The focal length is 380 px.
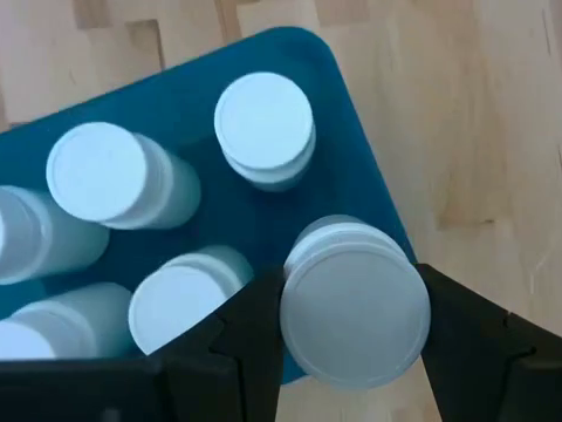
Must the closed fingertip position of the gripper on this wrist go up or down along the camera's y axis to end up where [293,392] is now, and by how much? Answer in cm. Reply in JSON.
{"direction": "down", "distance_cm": 7.9}

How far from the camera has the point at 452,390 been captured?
3.01 inches

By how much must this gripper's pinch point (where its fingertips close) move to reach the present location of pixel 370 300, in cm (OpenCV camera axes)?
(0.1, 0.0, -2.2)

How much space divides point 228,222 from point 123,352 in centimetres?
8.2

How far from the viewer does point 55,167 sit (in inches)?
5.56

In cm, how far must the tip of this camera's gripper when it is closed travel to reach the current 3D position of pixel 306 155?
5.8

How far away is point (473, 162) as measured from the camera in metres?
0.205

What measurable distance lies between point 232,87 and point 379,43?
0.112 m

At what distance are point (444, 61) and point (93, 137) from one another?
182mm

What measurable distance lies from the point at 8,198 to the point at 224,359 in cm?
13.4

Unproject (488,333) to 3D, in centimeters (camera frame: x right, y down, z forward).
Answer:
(3.6, 2.1, 6.3)

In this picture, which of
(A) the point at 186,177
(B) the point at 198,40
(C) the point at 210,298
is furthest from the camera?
(B) the point at 198,40

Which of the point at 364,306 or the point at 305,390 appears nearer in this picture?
the point at 364,306

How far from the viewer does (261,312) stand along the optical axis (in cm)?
7.6

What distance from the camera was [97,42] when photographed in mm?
216

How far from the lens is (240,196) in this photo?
0.209 metres

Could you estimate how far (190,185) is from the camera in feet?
0.634

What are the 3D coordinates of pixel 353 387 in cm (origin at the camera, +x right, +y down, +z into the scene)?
(1.7, 4.1, 8.7)

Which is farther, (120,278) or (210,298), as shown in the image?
(120,278)

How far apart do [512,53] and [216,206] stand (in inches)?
7.46

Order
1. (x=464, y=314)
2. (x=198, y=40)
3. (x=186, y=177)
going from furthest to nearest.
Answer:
(x=198, y=40) > (x=186, y=177) > (x=464, y=314)

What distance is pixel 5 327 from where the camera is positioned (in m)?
0.141

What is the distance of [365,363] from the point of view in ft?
0.282

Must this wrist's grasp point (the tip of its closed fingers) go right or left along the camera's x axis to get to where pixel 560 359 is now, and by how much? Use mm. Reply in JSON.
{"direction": "right", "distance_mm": 22}

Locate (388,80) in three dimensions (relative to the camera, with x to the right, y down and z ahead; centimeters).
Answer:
(6.0, -7.3, 20.9)

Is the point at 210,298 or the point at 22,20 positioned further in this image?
the point at 22,20

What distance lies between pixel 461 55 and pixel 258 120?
142mm
